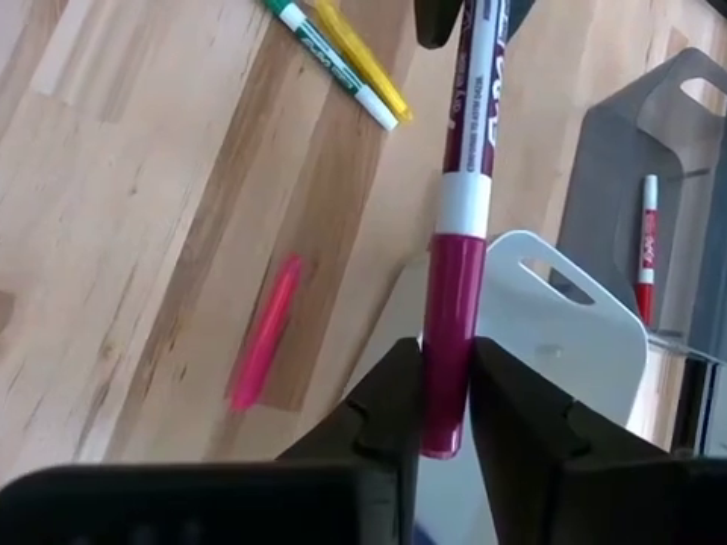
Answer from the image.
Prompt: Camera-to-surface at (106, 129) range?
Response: ~25.2 cm

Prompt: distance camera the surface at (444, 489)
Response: ~30.5 cm

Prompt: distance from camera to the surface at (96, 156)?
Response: ~24.9 cm

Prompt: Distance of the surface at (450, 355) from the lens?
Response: ~9.6 cm

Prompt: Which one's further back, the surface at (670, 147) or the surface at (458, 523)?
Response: The surface at (670, 147)

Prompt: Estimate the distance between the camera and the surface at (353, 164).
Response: ~29.9 cm

